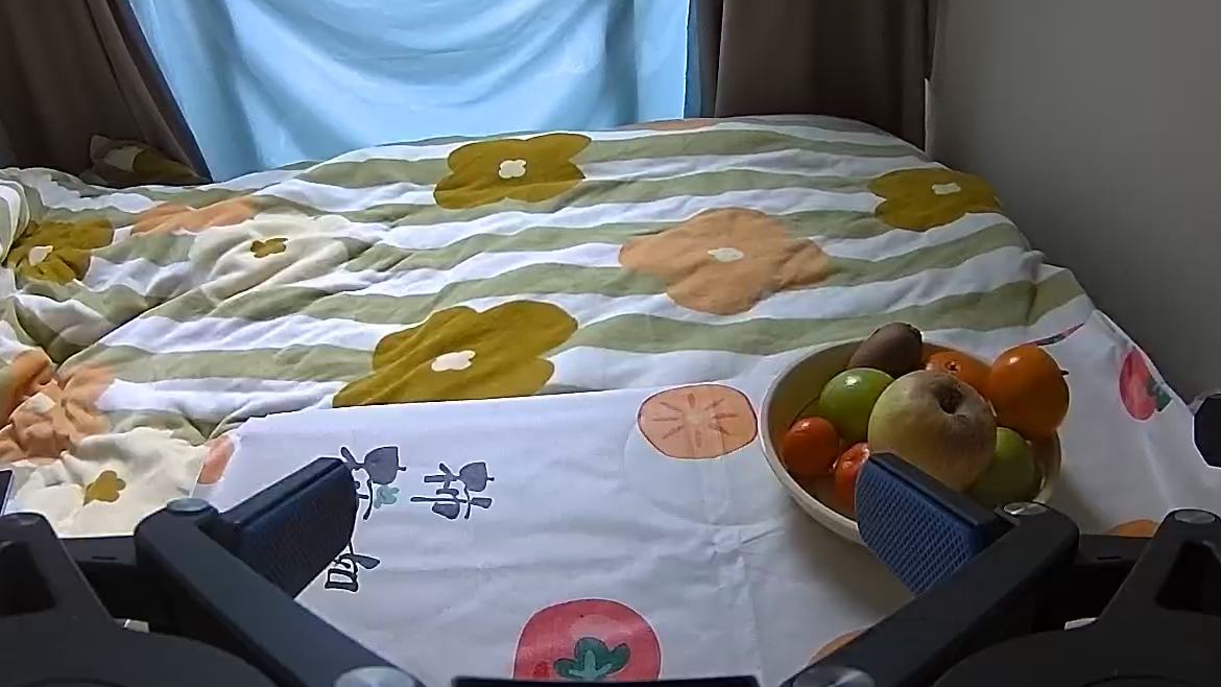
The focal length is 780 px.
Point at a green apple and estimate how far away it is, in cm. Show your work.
Location: (846, 399)
Opposite edges: (837, 428), (865, 367)
Size in the image = √((865 - 837)² + (428 - 367)²) = 67 px
Physical size ≈ 4.3 cm
Distance from the camera = focal length · physical size / size in the image = 780 · 4.3 / 67 = 50.1 cm
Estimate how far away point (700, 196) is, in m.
1.26
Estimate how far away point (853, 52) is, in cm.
162.4
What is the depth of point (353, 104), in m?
1.71
